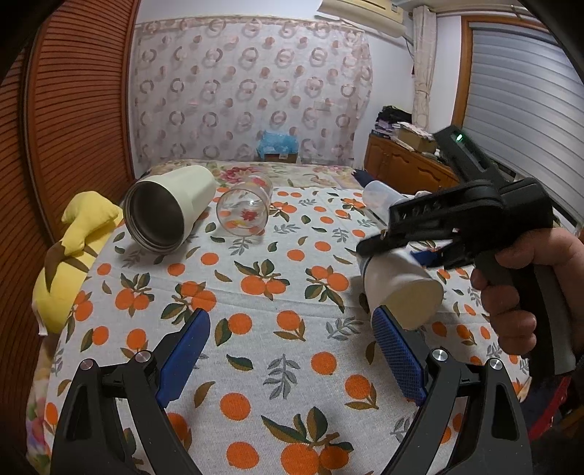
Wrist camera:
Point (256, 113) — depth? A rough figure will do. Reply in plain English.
Approximately 1.8 meters.
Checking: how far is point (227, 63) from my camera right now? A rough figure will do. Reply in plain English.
1.4 meters, roughly.
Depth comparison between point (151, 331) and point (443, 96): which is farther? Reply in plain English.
Point (443, 96) is further away.
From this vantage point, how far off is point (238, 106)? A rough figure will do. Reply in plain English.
Estimated at 1.7 meters.
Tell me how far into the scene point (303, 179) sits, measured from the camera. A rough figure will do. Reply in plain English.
It's about 1.3 meters away.
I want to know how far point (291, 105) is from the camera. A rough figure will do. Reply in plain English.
1.8 meters.
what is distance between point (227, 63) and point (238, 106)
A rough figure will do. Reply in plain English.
Close to 0.5 meters.
